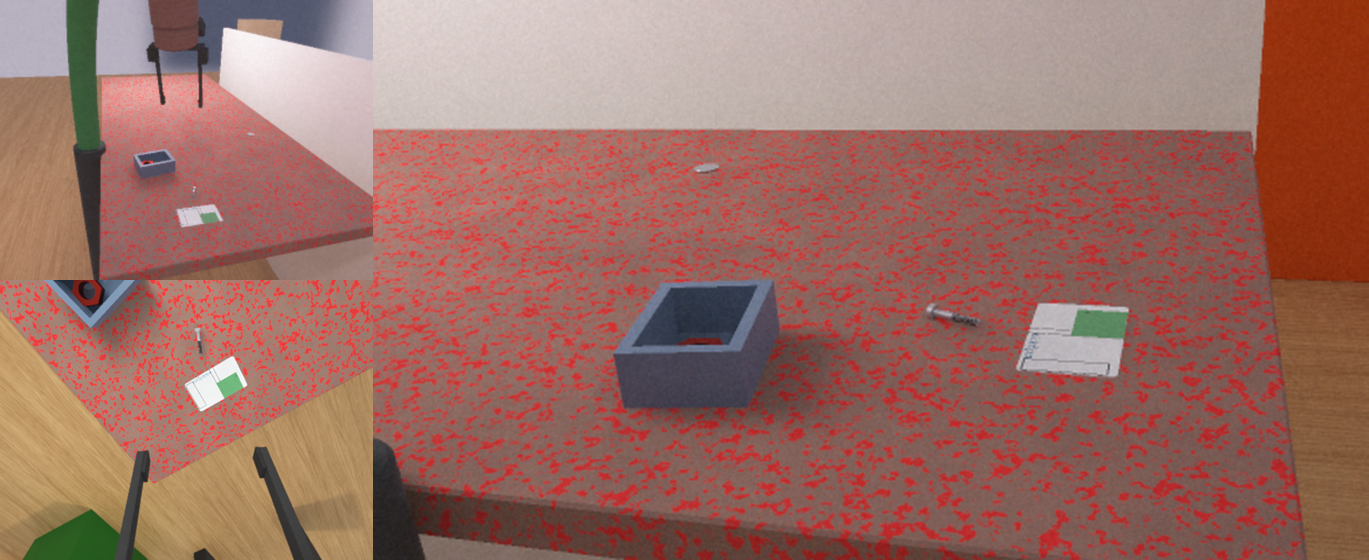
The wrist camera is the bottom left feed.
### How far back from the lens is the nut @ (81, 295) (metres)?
roughly 0.279 metres

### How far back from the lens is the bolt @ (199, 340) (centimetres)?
roughly 31.9 centimetres

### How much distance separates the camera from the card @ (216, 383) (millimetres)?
roughly 353 millimetres

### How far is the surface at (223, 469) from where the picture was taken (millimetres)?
roughly 1343 millimetres

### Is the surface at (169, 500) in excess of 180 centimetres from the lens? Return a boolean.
false

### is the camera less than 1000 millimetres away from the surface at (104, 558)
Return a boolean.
false

